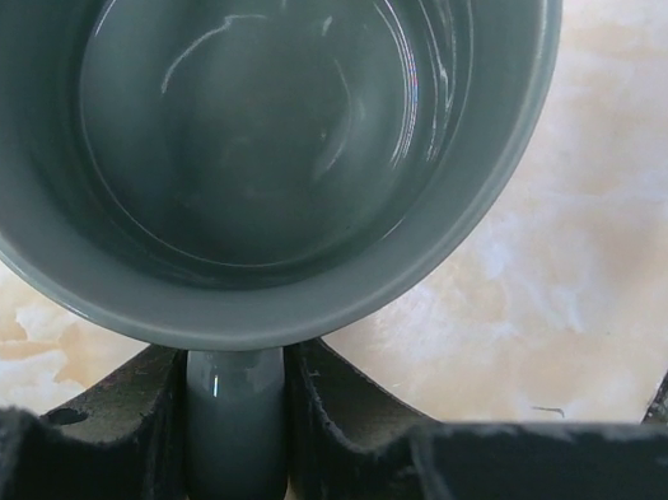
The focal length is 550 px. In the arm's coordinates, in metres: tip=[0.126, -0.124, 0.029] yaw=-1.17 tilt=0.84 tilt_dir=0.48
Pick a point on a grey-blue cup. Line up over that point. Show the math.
Grey-blue cup: pixel (225, 111)
Where the gripper would land: (241, 318)
Error right in the picture ~ -0.005 m
Error up in the picture ~ 0.059 m
Picture right, in the arm's axes = (cos(yaw), sin(yaw)) = (cos(-1.17), sin(-1.17)) = (0.390, -0.921)
Picture up, in the arm's axes = (-sin(yaw), cos(yaw)) = (0.921, 0.390)
Move = error right * picture right + error up * picture up = -0.005 * (0.390, -0.921) + 0.059 * (0.921, 0.390) = (0.052, 0.028) m
Target = tip + move = (0.126, -0.124) + (0.052, 0.028) = (0.178, -0.096) m
Length of the move = sqrt(0.052**2 + 0.028**2) = 0.059 m
Lined up to begin with (within 0.02 m)? 0.059 >= 0.02, so no
